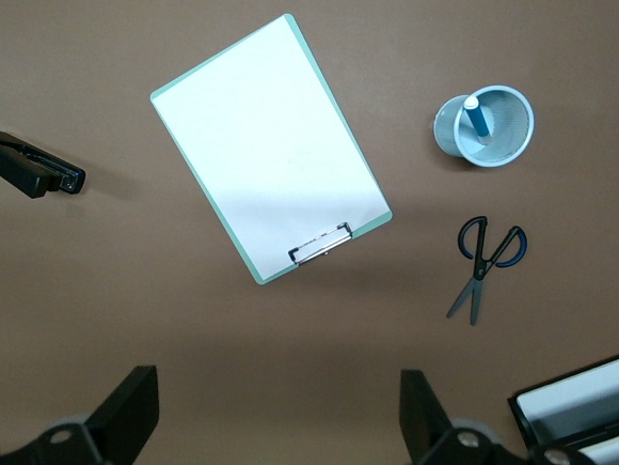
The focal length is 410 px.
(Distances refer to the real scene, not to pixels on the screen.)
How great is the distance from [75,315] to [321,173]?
1.445ft

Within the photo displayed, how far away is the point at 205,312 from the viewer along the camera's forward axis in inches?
24.77

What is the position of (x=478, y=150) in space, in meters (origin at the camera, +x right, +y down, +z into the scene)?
(0.227, -0.111, 0.552)

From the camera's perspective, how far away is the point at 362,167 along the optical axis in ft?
1.875

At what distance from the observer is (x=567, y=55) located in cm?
53.1

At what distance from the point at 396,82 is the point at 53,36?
466 mm

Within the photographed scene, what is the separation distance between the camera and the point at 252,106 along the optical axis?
55.9 centimetres

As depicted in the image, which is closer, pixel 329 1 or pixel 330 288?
pixel 329 1

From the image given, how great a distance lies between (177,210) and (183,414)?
0.335 metres

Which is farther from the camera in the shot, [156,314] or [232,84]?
[156,314]

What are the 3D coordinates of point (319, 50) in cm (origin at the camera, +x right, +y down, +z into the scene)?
(1.3, -24.0, 54.2)

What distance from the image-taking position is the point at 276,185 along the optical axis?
58.1cm

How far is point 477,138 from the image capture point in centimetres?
55.1

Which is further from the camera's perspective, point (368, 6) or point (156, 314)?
point (156, 314)

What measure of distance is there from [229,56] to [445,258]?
410mm

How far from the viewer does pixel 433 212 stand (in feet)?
1.911

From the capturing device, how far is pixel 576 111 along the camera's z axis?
0.546m

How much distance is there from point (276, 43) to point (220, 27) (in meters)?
0.078

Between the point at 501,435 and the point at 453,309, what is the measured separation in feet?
0.763

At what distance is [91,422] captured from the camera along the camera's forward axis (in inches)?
4.52

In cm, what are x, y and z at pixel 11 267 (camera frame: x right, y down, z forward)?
(-45.5, 5.4, 62.6)
